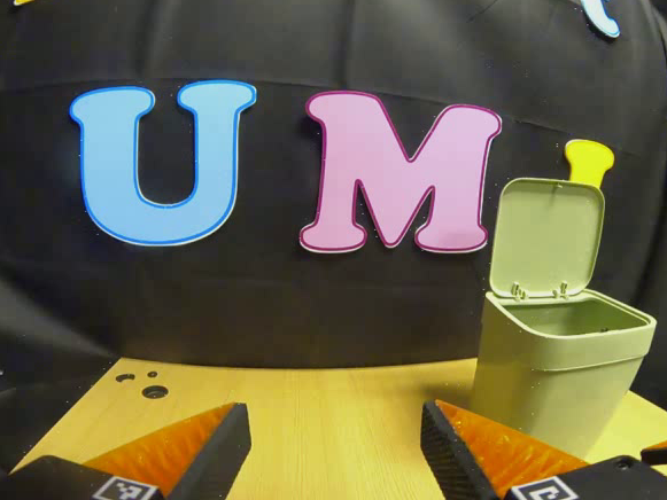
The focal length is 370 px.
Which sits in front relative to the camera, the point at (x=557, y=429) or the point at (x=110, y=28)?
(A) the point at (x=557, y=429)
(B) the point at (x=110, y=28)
A
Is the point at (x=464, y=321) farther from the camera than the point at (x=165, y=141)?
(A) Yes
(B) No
A
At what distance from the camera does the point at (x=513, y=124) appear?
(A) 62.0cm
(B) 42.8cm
A
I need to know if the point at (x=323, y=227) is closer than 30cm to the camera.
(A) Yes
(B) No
B
